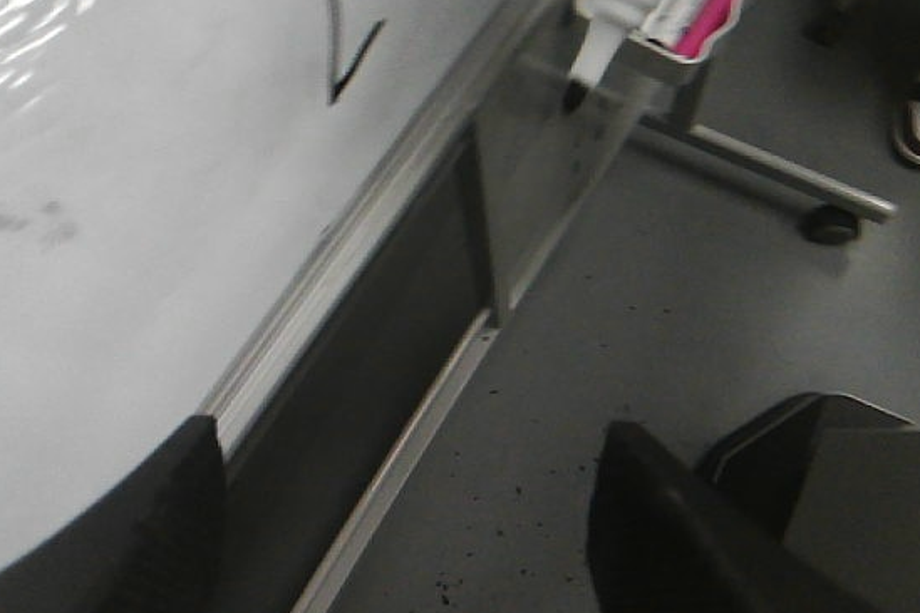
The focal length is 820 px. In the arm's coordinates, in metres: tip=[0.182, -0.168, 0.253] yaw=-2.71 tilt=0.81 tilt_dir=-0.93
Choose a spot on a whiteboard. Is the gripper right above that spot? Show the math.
Whiteboard: at (119, 151)
Spot straight below the gripper: (551, 610)
Offset right in the image ≈ -0.101 m
Offset up in the image ≈ 0.105 m
Image right, in the arm's axes = (cos(yaw), sin(yaw)) = (cos(-2.71), sin(-2.71)) = (-0.908, -0.418)
Image up, in the arm's axes = (-sin(yaw), cos(yaw)) = (0.418, -0.908)
Move = offset right · image right + offset up · image up = -0.101 · (-0.908, -0.418) + 0.105 · (0.418, -0.908) = (0.136, -0.053) m
New position = tip + move = (0.182, -0.168) + (0.136, -0.053) = (0.318, -0.221) m
Distance to move = √(0.136² + (-0.053)²) = 0.146 m
Lined up (within 0.02 m)? 0.146 ≥ 0.02, so no
